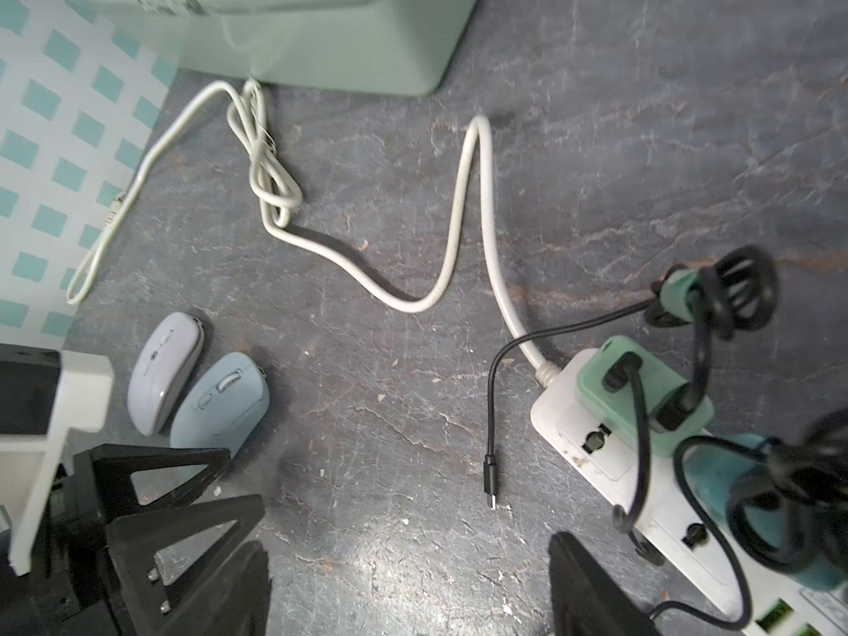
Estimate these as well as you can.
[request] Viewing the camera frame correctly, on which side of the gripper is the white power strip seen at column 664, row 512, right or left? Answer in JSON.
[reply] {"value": "right"}
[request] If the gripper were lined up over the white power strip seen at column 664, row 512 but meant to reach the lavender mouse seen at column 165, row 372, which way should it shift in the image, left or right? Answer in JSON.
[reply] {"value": "left"}
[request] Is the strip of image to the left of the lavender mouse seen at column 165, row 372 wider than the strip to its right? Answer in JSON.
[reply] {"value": "no"}
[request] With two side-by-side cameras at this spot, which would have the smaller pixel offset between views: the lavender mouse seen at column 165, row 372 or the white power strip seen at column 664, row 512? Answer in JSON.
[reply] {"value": "the lavender mouse"}
